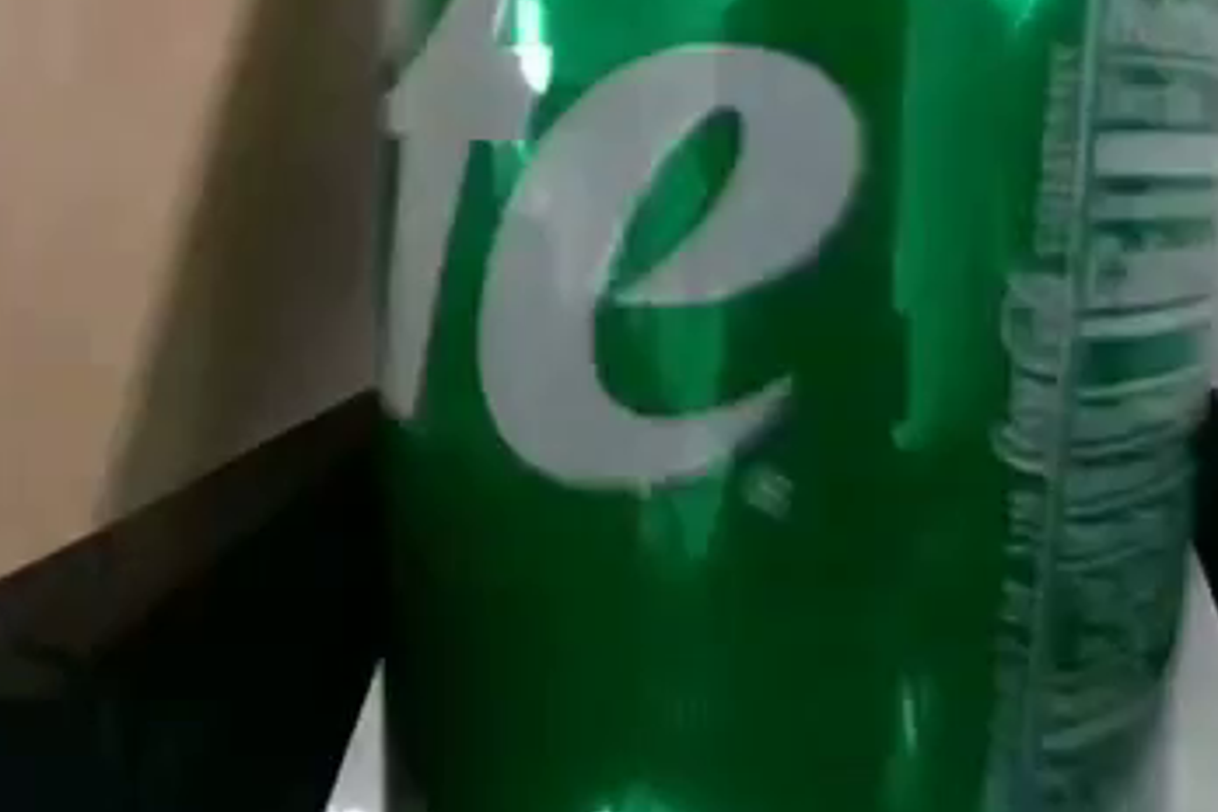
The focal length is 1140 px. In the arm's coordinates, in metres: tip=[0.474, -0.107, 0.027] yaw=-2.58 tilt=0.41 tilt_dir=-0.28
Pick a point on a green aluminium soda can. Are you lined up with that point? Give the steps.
Green aluminium soda can: pixel (778, 267)
Spot straight below the gripper: (812, 458)
Error right in the image ≈ 0.006 m (measured in the arm's xy plane; from this camera angle, the point appears left of the landing spot)
Error up in the image ≈ 0.021 m
Image right, in the arm's axes = (cos(yaw), sin(yaw)) = (cos(-2.58), sin(-2.58)) = (-0.846, -0.533)
Image up, in the arm's axes = (-sin(yaw), cos(yaw)) = (0.533, -0.846)
Move = error right * image right + error up * image up = 0.006 * (-0.846, -0.533) + 0.021 * (0.533, -0.846) = (0.006, -0.021) m
Goal = tip + move = (0.474, -0.107) + (0.006, -0.021) = (0.480, -0.128) m
Length of the move = sqrt(0.006^2 + (-0.021)^2) = 0.022 m
Lined up (within 0.02 m)? 0.022 >= 0.02, so no
